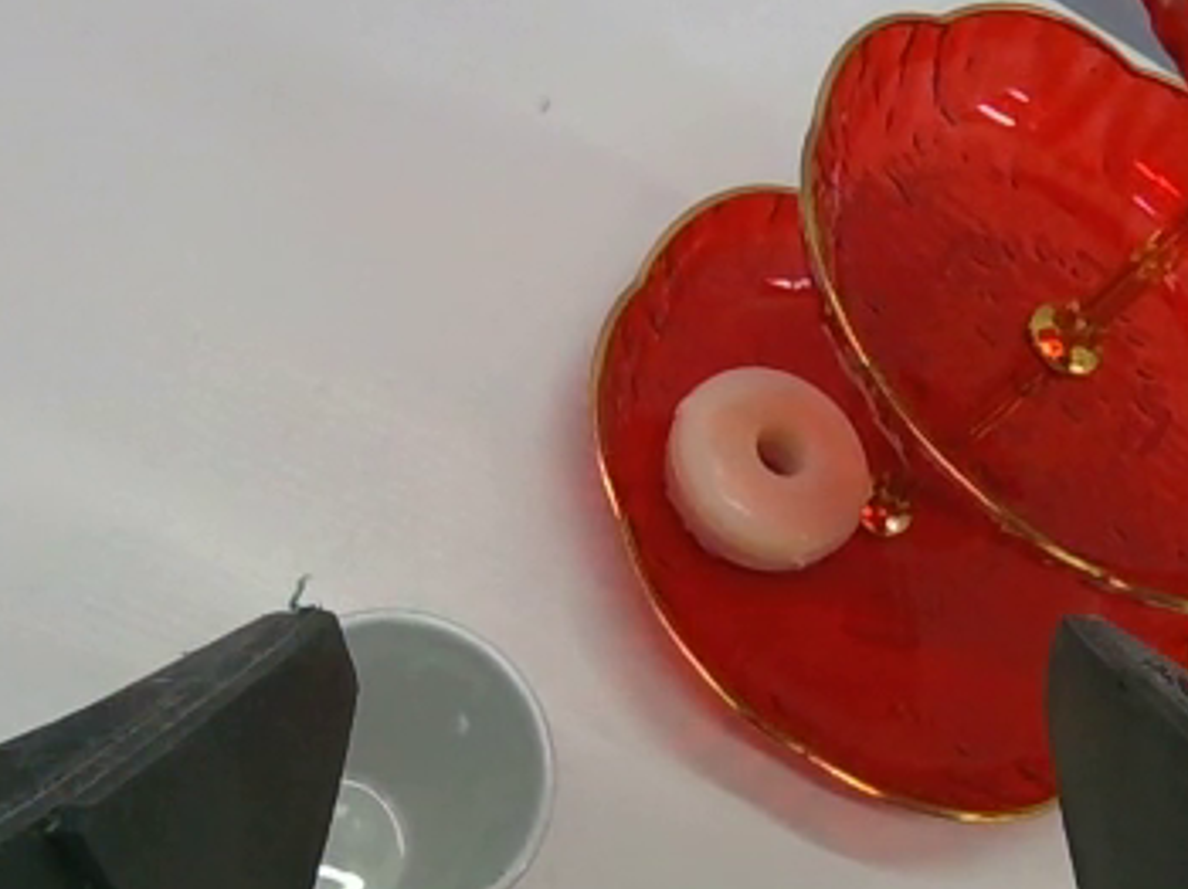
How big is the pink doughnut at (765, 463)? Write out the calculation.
Physical span: about 6.8 cm
Edge pixels: (717, 374), (812, 563)
Span in the image = sqrt((812 - 717)^2 + (563 - 374)^2) = 212 px
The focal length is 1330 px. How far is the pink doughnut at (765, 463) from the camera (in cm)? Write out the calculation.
Distance = focal length * physical span / span in the image = 1330 * 6.8 / 212 = 42.7 cm
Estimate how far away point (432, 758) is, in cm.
31.6
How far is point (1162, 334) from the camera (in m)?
0.400
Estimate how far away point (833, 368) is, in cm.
46.6
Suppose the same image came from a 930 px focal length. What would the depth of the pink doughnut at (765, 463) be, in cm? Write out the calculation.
Distance = focal length * physical span / span in the image = 930 * 6.8 / 212 = 29.8 cm
